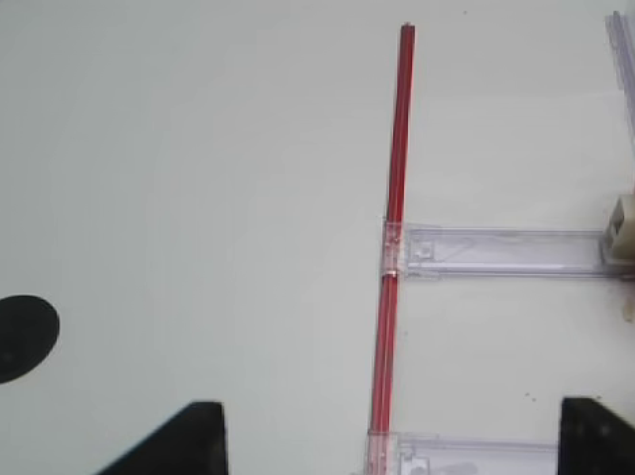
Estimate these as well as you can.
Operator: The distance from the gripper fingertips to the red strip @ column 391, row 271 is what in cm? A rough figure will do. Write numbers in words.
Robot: twenty-eight centimetres
